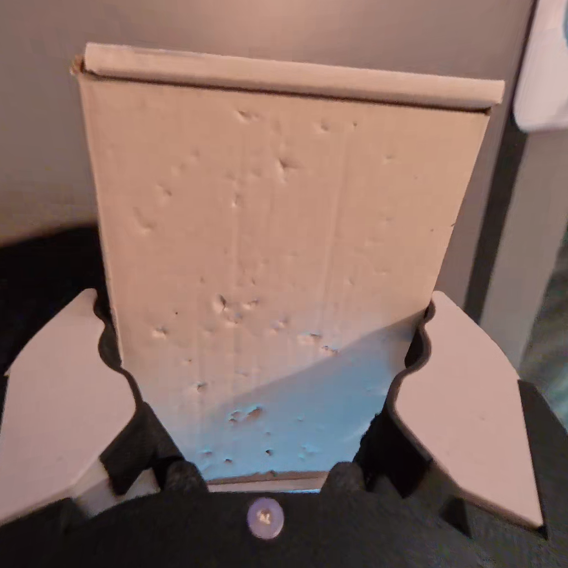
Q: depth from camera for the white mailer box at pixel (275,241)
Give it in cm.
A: 9.3 cm
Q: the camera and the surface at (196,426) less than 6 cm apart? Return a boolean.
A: False
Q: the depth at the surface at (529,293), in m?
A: 0.520 m
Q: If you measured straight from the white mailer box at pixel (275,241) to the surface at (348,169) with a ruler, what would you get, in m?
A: 0.028 m
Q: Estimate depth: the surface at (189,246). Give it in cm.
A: 9.0 cm
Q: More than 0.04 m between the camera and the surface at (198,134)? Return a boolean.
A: True
